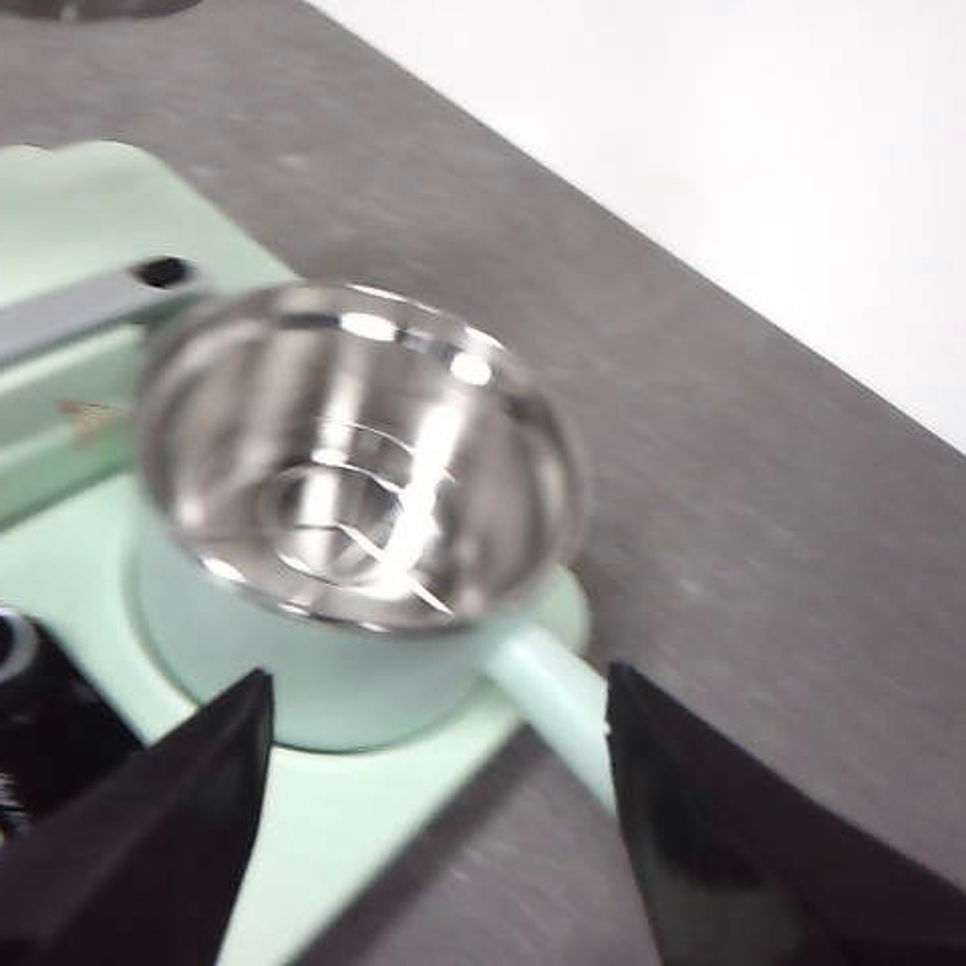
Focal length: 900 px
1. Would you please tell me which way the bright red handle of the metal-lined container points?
The handle is actually pale mint green rather than bright red, and it points toward the lower right of the photo.
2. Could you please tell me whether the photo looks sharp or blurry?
The photo looks somewhat blurry, as if the camera was moving.
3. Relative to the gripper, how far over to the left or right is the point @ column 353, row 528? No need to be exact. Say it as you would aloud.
left three centimetres
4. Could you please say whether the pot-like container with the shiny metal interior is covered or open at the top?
It is open at the top, with no lid on it.
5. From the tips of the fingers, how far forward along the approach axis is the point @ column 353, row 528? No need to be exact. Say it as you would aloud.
twenty-two centimetres
